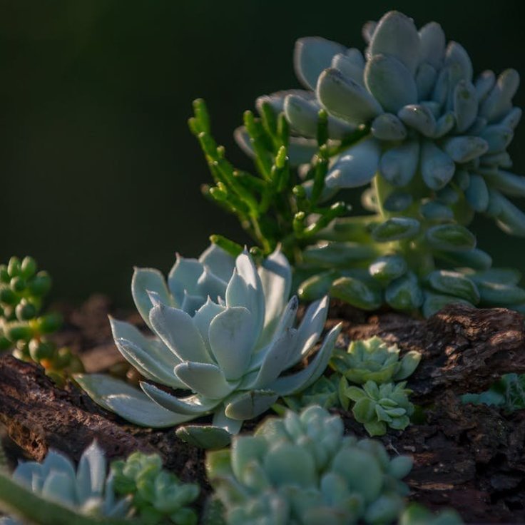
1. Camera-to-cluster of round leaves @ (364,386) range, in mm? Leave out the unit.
467
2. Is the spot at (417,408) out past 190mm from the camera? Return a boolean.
True
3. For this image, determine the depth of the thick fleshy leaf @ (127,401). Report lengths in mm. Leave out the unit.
471
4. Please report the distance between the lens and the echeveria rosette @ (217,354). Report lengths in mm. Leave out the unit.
459
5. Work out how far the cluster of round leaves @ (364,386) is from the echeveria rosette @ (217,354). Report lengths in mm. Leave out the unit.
57
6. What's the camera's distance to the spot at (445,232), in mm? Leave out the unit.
514
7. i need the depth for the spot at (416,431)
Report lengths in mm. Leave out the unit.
461
